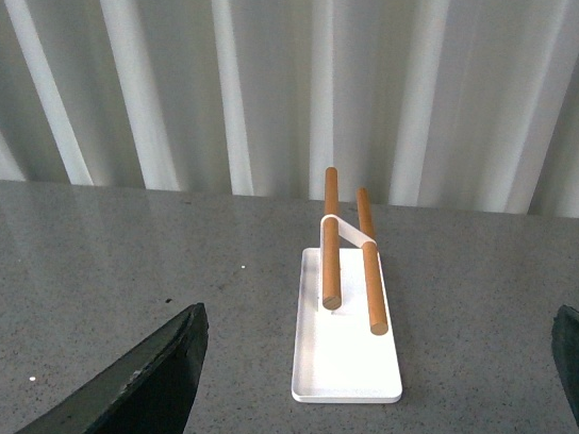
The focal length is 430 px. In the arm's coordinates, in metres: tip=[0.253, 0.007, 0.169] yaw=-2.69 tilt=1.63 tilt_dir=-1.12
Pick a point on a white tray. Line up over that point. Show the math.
White tray: at (345, 365)
Spot straight below the gripper: below the image
Gap right in the image ≈ 0.008 m
Gap up in the image ≈ 0.248 m
Image right, in the arm's axes = (cos(yaw), sin(yaw)) = (cos(-2.69), sin(-2.69)) = (-0.900, -0.436)
Image up, in the arm's axes = (-sin(yaw), cos(yaw)) = (0.436, -0.900)
Move = gap right × image right + gap up × image up = 0.008 × (-0.900, -0.436) + 0.248 × (0.436, -0.900) = (0.101, -0.227) m
Goal = tip + move = (0.253, 0.007) + (0.101, -0.227) = (0.354, -0.220) m
Length of the move = √(0.101² + (-0.227)²) = 0.248 m
Lined up before moving (within 0.02 m)? 0.248 ≥ 0.02, so no
